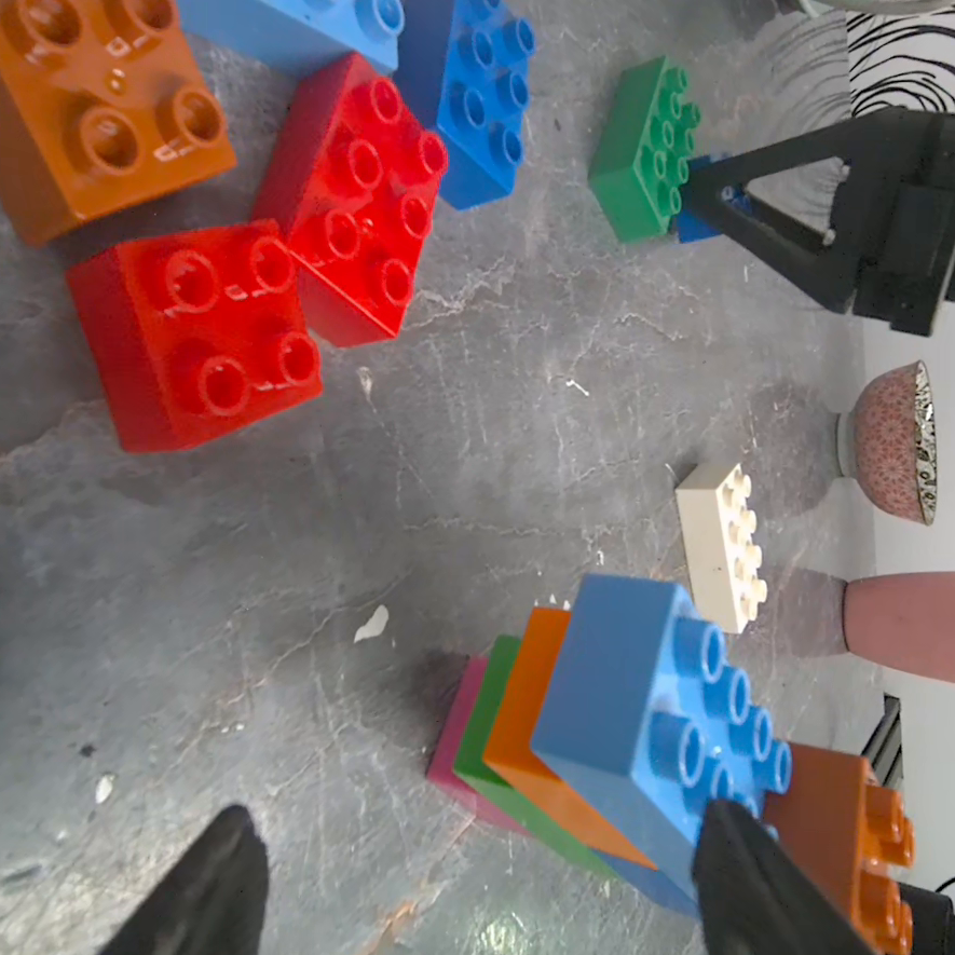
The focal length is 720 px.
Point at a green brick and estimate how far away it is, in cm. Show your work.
Position in the image: (646, 140)
Opposite edges: (620, 240), (667, 59)
Apparent span = sqrt((667 - 620)^2 + (240 - 59)^2) = 187 px
Real span: about 7.0 cm
Depth = focal length * real span / apparent span = 720 * 7.0 / 187 = 27.0 cm
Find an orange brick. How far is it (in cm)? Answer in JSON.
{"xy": [56, 54], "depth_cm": 10.0}
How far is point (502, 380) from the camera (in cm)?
21.8
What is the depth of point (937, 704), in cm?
68.0
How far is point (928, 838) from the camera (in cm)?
68.3
